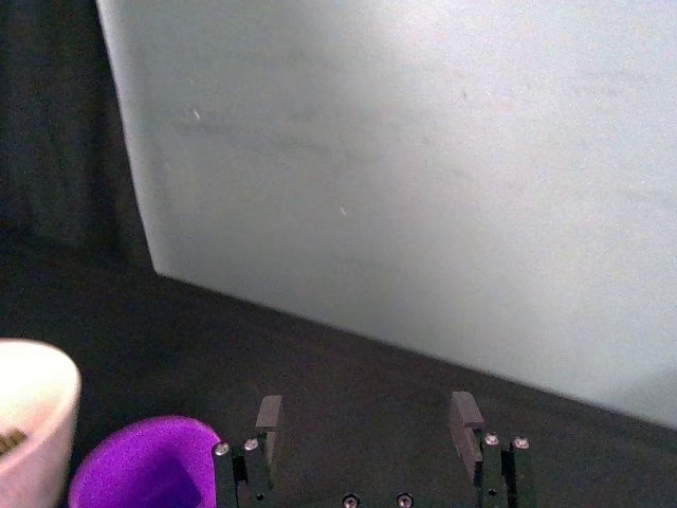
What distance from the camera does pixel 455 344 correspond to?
2.446ft

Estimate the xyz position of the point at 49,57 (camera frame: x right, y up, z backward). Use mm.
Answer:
(-533, 364, -762)

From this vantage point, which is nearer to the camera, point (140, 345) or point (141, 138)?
point (140, 345)

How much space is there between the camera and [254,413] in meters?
0.339

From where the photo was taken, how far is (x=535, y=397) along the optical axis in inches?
14.64

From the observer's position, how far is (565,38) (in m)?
0.536

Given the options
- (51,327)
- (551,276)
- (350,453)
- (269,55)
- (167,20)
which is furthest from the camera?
(167,20)

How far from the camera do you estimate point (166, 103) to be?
2.754 ft

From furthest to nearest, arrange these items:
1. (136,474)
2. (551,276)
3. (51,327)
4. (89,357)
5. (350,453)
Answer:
(551,276) → (51,327) → (89,357) → (350,453) → (136,474)

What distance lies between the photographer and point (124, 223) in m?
0.845

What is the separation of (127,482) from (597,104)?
642mm

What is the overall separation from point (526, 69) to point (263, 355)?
1.665ft

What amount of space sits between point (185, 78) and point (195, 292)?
1.624 ft

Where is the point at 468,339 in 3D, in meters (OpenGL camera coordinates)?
(0.229, -0.149, -0.732)

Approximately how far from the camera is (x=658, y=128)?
526 mm

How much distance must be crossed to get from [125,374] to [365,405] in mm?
218

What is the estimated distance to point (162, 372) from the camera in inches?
14.95

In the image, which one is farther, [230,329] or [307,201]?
[307,201]

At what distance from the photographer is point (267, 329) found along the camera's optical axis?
447mm

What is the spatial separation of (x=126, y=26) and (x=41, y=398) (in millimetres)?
806

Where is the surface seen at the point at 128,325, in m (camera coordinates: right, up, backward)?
(-0.226, -0.076, -0.447)

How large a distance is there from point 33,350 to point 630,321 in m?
0.722
